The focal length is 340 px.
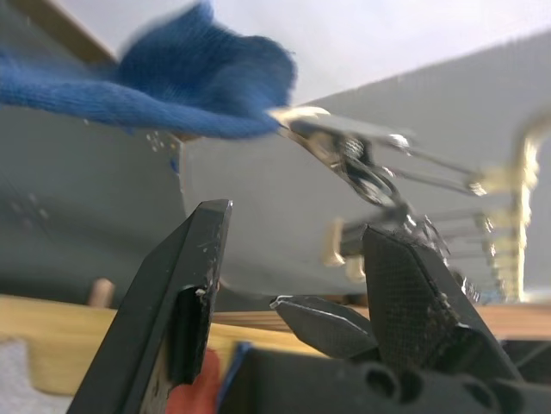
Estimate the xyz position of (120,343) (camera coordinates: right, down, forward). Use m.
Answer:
(-0.025, 0.022, 0.055)

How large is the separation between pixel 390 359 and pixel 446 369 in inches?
0.65

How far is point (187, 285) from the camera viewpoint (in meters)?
0.063

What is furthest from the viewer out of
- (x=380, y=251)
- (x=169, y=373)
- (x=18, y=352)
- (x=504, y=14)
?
(x=504, y=14)

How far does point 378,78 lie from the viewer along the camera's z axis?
0.771m

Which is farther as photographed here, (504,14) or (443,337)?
(504,14)

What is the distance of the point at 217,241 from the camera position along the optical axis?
0.243 ft

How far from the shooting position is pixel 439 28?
0.640 meters

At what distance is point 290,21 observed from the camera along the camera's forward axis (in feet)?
2.217

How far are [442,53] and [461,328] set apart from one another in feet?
2.537

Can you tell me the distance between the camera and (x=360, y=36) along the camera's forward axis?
0.682 meters

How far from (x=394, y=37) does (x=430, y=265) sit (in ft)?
2.368

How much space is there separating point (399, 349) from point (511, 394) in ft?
0.083

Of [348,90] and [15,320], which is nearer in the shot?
[15,320]

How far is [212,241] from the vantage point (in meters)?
0.074

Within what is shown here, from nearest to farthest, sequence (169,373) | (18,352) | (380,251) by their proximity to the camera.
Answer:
1. (169,373)
2. (380,251)
3. (18,352)

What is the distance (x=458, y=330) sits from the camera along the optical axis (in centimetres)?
6.1

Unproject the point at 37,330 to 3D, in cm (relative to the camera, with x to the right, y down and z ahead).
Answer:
(-18.4, 9.5, 25.9)

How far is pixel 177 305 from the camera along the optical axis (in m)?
0.062

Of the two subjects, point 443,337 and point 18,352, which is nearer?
point 443,337

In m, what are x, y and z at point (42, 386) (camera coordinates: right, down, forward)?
(-0.173, 0.132, 0.248)

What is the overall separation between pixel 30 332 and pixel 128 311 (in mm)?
264
